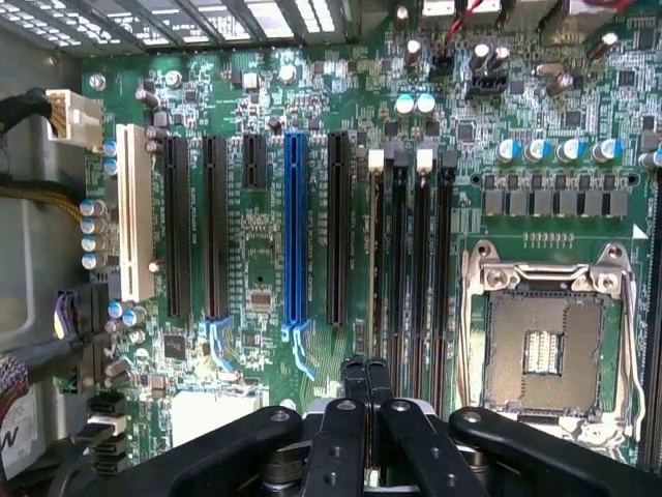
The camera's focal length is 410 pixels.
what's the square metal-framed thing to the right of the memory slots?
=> the processor socket
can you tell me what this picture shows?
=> a black robotic gripper reaching over a green computer motherboard with expansion slots, memory slots and a processor socket, inside a metal case.
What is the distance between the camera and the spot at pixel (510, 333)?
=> 18.5 centimetres or so.
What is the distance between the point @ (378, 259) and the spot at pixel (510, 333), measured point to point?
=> That's roughly 6.9 centimetres.
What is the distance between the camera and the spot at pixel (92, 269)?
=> About 21.4 centimetres.
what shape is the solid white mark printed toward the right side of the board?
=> a triangle
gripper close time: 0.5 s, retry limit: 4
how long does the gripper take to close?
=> it takes 0.5 s to close.
